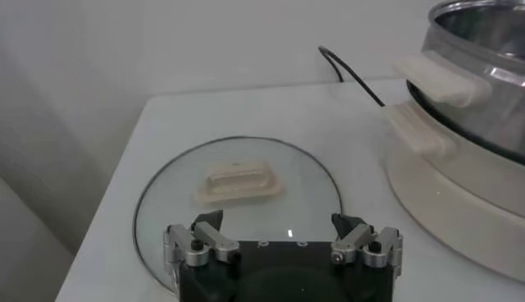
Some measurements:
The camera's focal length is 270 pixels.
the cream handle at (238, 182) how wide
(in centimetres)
~4.5 cm.
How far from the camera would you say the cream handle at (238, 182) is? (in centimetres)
~34.4 cm.
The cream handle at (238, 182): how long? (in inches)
~3.7 in.
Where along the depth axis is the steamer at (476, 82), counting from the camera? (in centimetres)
~21.8 cm.
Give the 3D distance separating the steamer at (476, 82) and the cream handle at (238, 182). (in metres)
~0.258 m.
